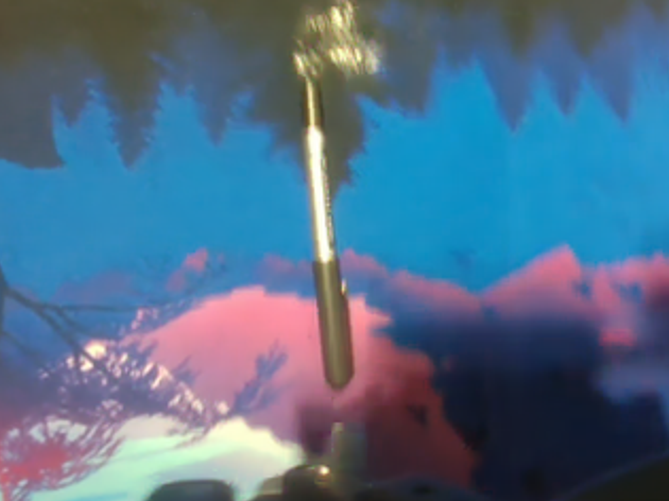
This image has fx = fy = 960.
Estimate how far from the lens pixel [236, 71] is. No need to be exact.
0.42 m
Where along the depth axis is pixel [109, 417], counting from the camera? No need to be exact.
0.44 m
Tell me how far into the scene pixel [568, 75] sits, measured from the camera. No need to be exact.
0.41 m
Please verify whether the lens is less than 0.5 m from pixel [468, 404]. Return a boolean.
True
